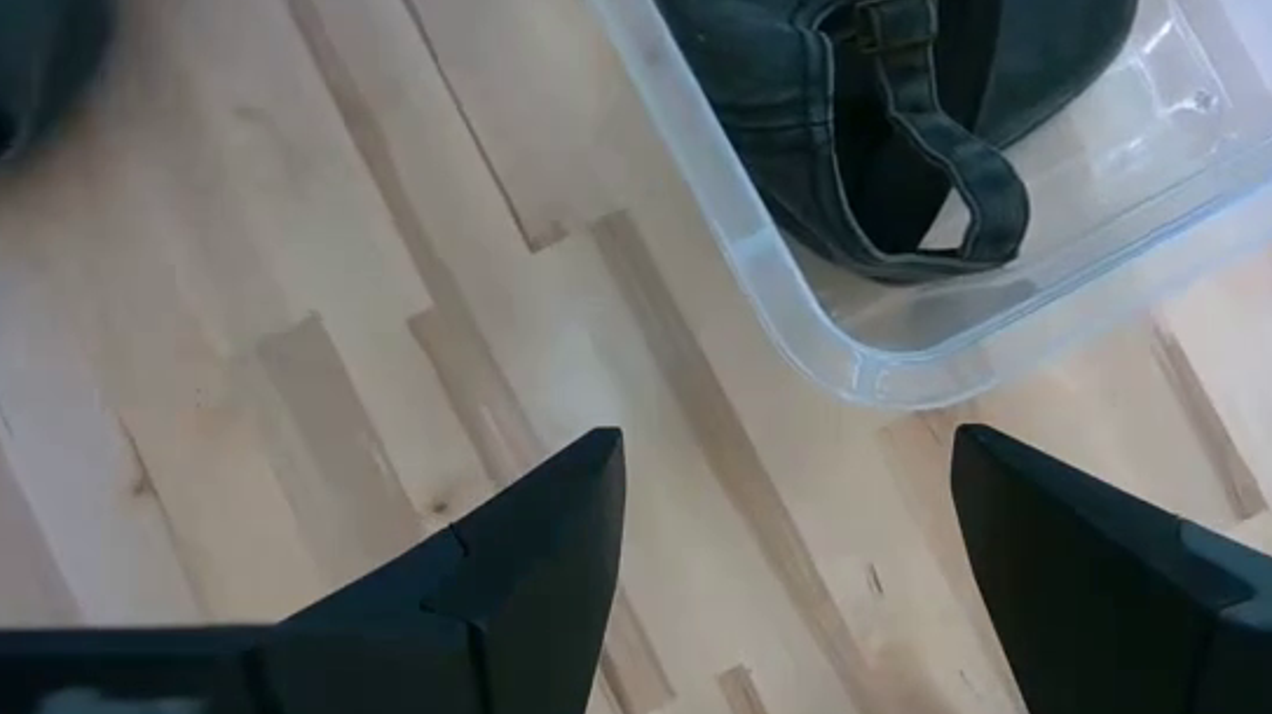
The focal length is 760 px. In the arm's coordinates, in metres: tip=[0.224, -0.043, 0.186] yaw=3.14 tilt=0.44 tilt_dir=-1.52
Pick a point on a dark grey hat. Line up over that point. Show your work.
Dark grey hat: pixel (891, 62)
Spot straight below the gripper: (773, 429)
Offset right in the image ≈ 0.031 m
Offset up in the image ≈ 0.105 m
Image right, in the arm's axes = (cos(yaw), sin(yaw)) = (cos(3.14), sin(3.14)) = (-1.000, 0.002)
Image up, in the arm's axes = (-sin(yaw), cos(yaw)) = (-0.002, -1.000)
Move = offset right × image right + offset up × image up = 0.031 × (-1.000, 0.002) + 0.105 × (-0.002, -1.000) = (-0.031, -0.105) m
Target = tip + move = (0.224, -0.043) + (-0.031, -0.105) = (0.193, -0.148) m
Length of the move = √((-0.031)² + (-0.105)²) = 0.109 m
Lined up already (within 0.02 m)? 0.109 ≥ 0.02, so no
